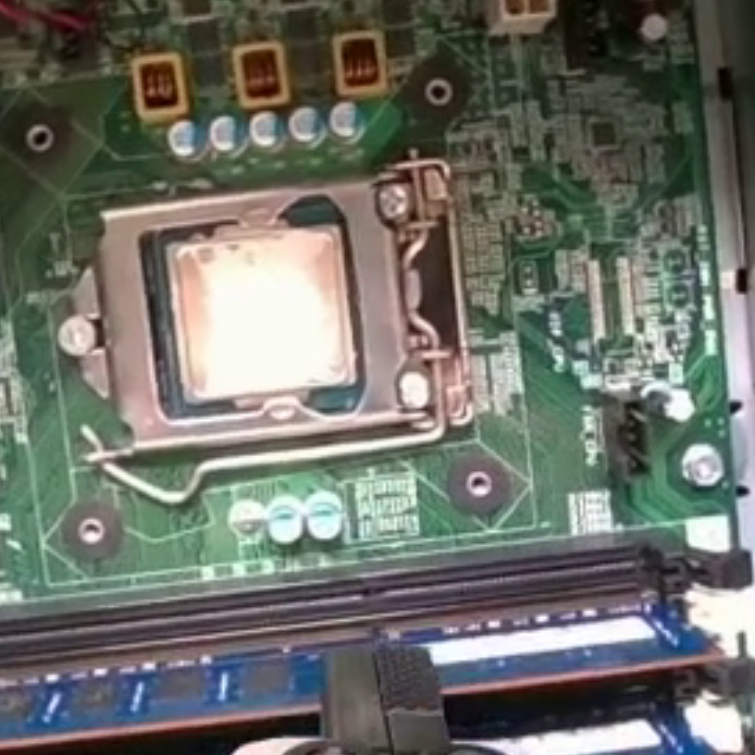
If this photo were printed on thin paper and viewed from the front, which side would the motherboard at [562, 228] be on, left or right?
=> Right.
Which way should the camera pan to push the motherboard at [562, 228] further from the centre of the view, left or right?
=> Left.
